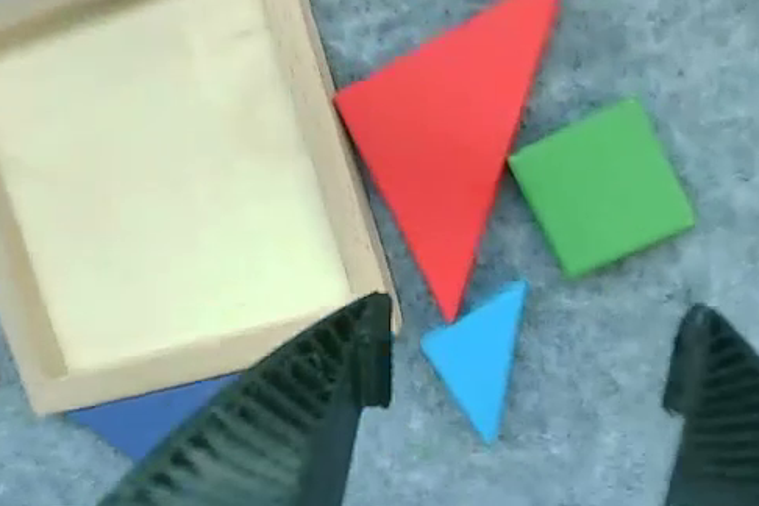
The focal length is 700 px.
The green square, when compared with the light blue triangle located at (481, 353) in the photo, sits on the right.
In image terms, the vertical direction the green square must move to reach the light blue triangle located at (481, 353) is down.
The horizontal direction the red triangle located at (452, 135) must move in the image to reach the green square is right.
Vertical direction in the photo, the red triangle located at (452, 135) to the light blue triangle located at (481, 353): down.
